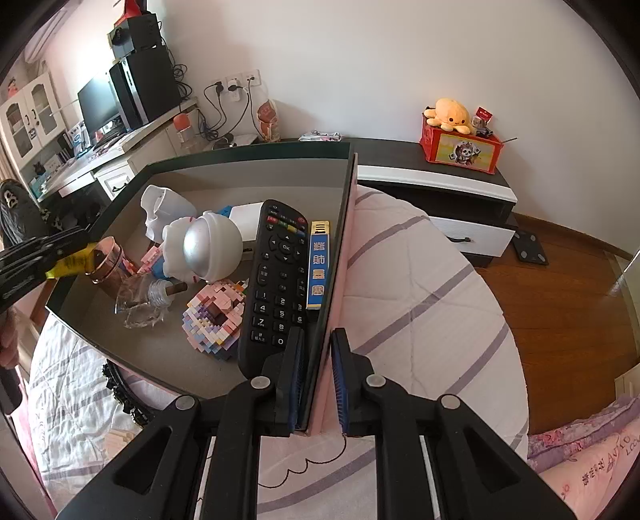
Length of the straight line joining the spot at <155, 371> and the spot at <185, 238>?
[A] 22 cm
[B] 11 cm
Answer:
[B]
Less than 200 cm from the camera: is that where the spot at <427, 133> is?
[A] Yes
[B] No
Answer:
[A]
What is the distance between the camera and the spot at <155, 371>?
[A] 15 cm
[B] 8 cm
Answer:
[A]
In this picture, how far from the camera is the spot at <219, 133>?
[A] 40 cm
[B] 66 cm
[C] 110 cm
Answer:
[C]
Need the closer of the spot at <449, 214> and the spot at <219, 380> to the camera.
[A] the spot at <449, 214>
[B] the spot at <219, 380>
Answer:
[B]
